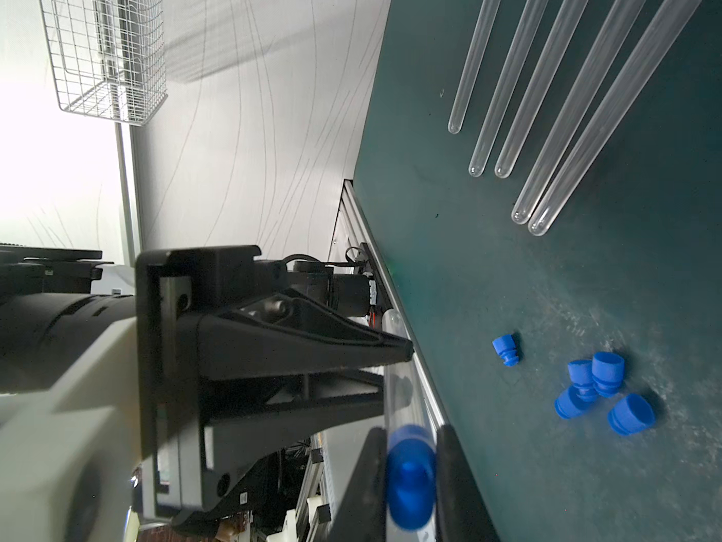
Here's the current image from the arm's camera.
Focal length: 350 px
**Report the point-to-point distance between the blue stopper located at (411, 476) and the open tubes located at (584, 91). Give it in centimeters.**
24.2 cm

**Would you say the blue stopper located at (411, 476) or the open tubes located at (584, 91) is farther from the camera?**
the open tubes

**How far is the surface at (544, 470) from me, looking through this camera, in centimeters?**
23.2 cm

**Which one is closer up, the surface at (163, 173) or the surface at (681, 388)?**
the surface at (681, 388)

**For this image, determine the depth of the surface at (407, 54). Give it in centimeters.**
48.7 cm

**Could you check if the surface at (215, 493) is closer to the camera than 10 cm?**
no

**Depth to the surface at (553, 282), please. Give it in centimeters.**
22.9 cm

